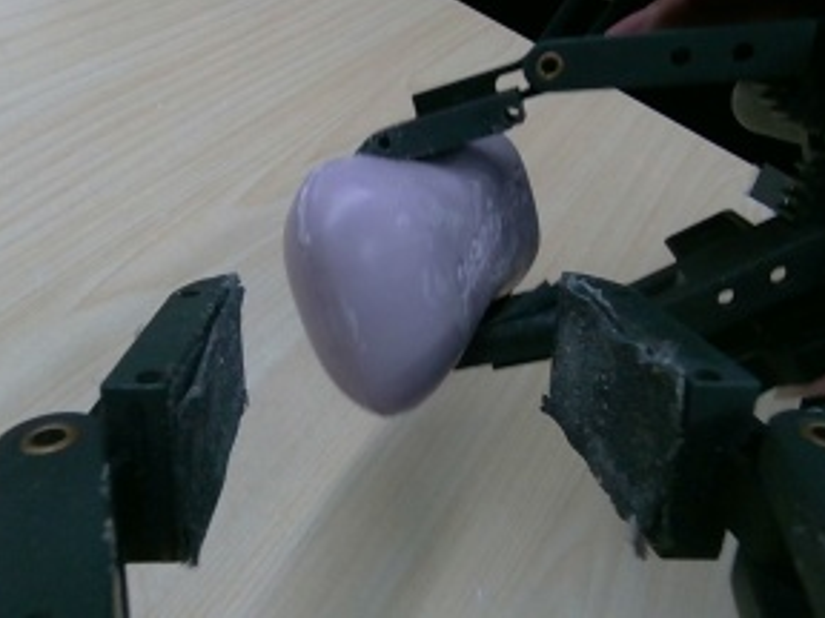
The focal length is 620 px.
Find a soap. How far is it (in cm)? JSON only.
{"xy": [408, 230], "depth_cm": 11.6}
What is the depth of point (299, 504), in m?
0.209
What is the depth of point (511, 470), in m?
0.234
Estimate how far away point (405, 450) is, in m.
0.230
